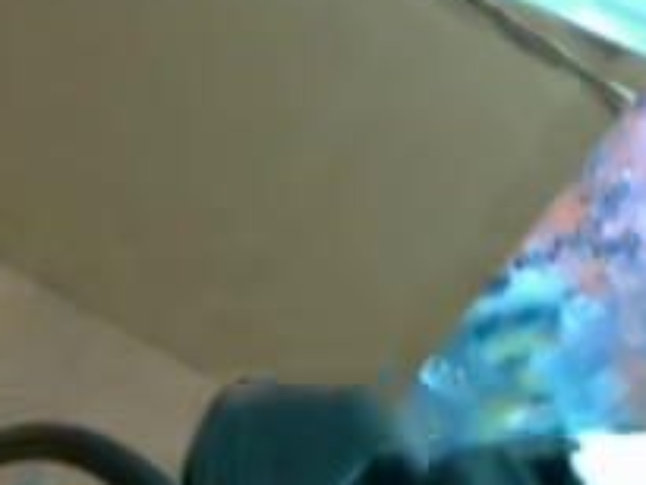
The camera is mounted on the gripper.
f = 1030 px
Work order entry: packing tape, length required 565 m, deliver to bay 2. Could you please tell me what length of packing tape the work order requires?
The work order requires 565 m of packing tape.

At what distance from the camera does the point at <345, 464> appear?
Depth: 0.325 m.

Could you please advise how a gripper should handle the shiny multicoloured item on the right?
Approach it slowly and grip it gently, as the blurry view doesn't show how sturdy it is.

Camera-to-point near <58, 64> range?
Roughly 0.917 m.

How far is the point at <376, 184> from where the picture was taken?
0.970 m or so.

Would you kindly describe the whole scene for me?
The view is blurry and mostly filled by a plain brownish surface, with a paler area at the lower left. A shiny multicoloured item is on the right, and dark shapes, including a curved black one, run along the bottom. A thin cord-like strand and a bright pale turquoise patch are at the upper right.

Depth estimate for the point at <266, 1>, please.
0.906 m or so.

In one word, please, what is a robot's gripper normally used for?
Grasping

